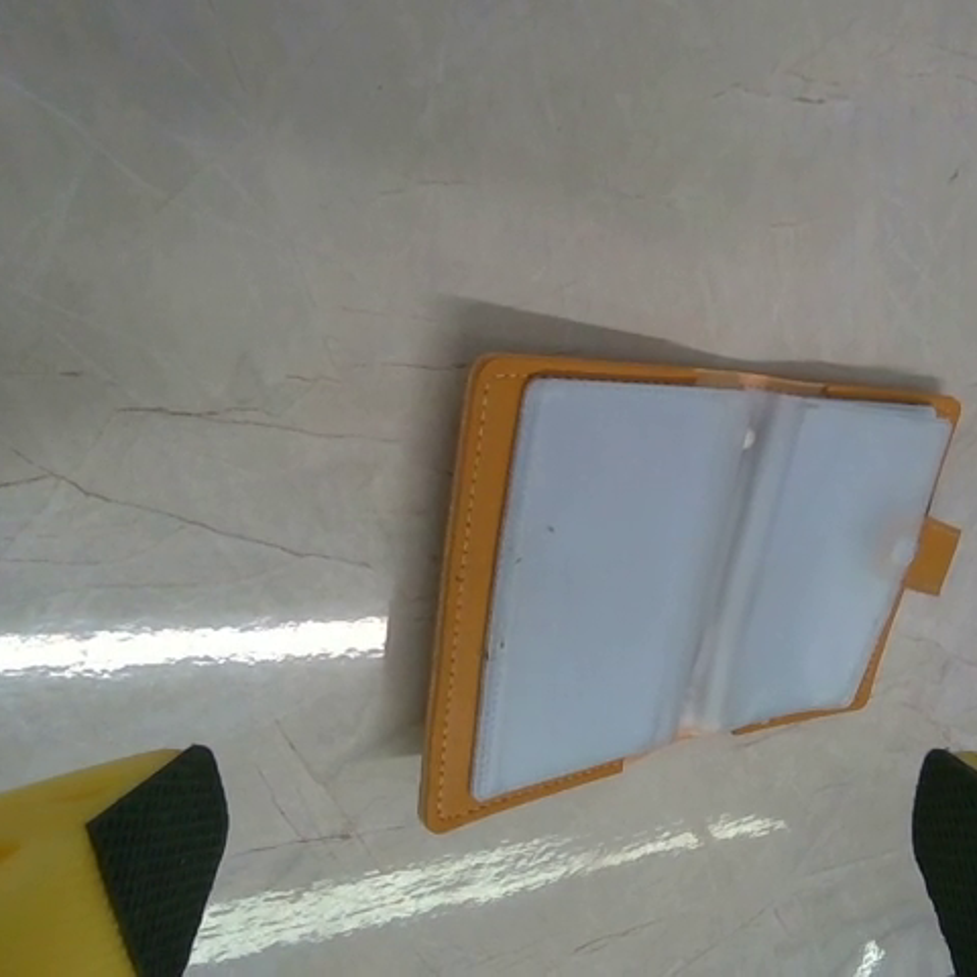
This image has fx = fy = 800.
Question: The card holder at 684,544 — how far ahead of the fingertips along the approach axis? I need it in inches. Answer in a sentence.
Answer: Projected onto the approach axis, the distance from the fingertips to the card holder at 684,544 comes to 3.9 inches.

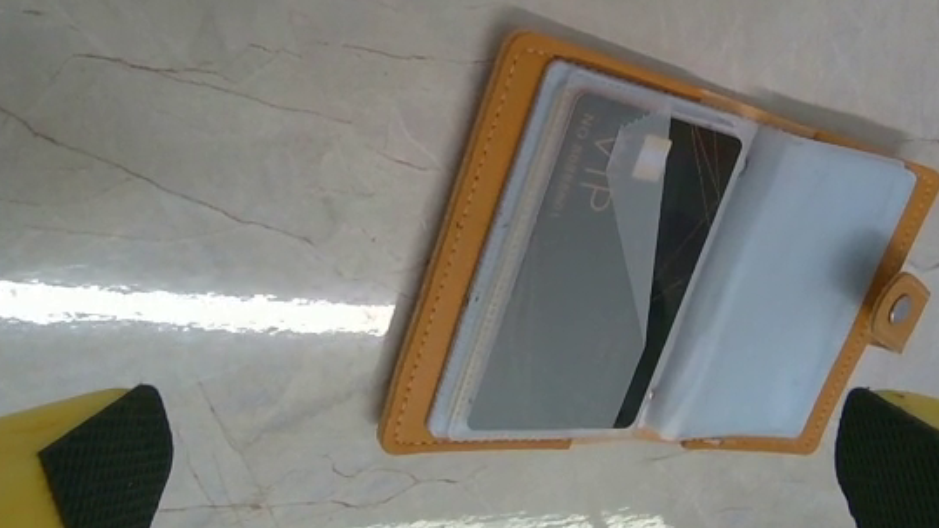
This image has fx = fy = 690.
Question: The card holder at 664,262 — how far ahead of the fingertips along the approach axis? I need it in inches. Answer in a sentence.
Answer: Projected onto the approach axis, the distance from the fingertips to the card holder at 664,262 comes to 3.1 inches.

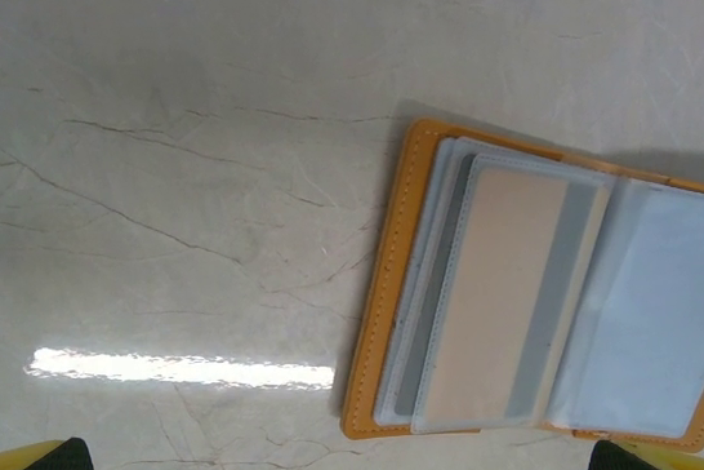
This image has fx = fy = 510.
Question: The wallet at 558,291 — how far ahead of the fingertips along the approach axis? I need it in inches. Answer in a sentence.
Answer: Projected onto the approach axis, the distance from the fingertips to the wallet at 558,291 comes to 3.4 inches.

